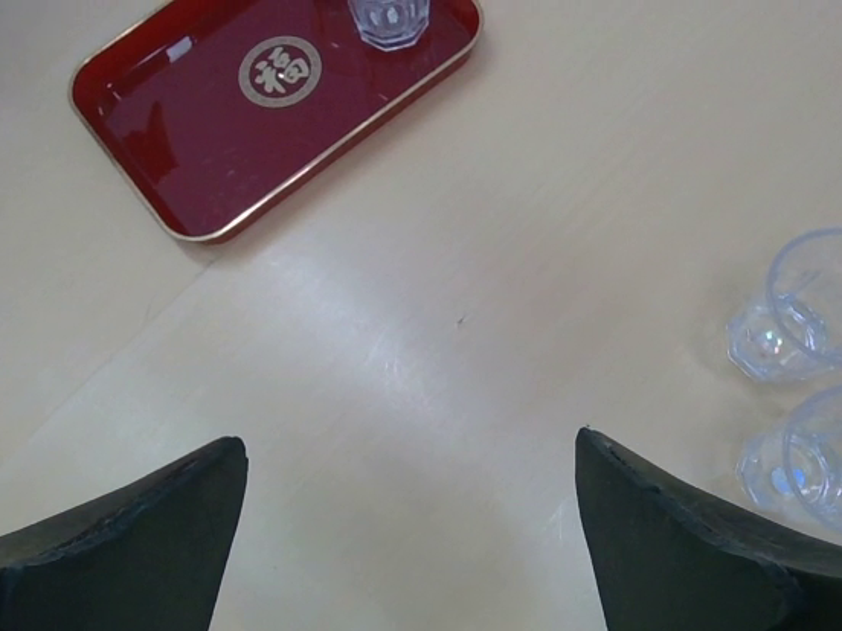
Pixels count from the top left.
Input: Is the gold emblem at (282, 67) leftward or rightward of the gripper?
Output: Left.
Input: How far does the arm still need to advance before the fingertips are even with the gold emblem at (282, 67), in mm?
Output: 324 millimetres.
Input: How far is the tray at (218, 102) laterally from where the fingertips are, in mm?
Output: 131 millimetres to the left.
Input: Find the depth of the tray at (218, 102). Report lengths in mm.
Output: 391 millimetres.
